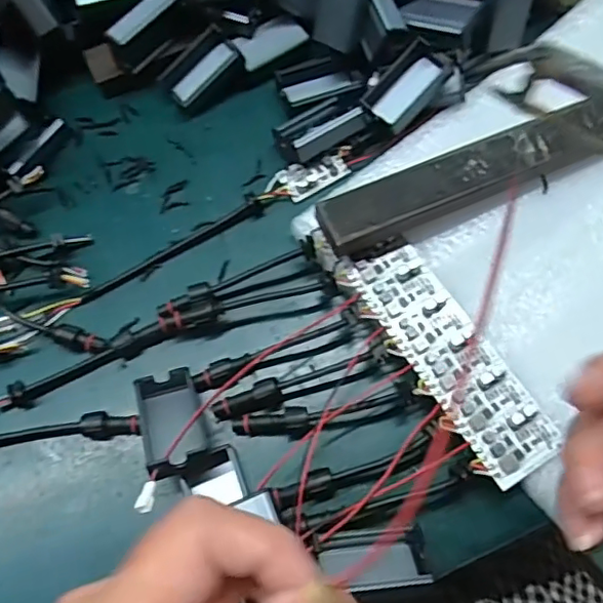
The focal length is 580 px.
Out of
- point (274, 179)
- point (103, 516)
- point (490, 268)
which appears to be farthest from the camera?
point (274, 179)

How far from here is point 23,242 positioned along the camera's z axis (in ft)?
1.150

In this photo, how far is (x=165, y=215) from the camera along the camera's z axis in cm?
35.6

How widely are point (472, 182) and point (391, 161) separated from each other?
0.177ft

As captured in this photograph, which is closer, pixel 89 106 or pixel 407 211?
pixel 407 211

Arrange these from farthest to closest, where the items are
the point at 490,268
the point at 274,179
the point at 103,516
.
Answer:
the point at 274,179
the point at 490,268
the point at 103,516

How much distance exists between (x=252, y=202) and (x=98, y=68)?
137 millimetres

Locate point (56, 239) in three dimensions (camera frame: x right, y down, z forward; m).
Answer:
(-0.140, -0.036, 0.335)

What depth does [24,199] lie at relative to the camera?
1.152 ft

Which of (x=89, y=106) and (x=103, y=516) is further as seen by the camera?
(x=89, y=106)

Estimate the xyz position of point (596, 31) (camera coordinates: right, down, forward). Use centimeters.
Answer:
(18.2, -16.7, 36.1)

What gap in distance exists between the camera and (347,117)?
355 millimetres

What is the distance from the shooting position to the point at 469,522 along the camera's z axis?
29.2 cm

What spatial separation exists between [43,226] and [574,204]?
0.312 m

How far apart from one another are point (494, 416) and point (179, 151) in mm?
245

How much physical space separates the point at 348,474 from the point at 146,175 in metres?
0.217

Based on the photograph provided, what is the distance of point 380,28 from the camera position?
0.349m

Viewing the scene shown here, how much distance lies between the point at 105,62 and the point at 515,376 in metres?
0.309

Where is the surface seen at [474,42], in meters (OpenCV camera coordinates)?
(0.107, -0.161, 0.363)

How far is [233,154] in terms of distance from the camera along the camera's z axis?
37.1 centimetres

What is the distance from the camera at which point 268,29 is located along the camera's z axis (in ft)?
1.257

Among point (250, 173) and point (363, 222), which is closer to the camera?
point (363, 222)

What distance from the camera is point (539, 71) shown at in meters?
0.233
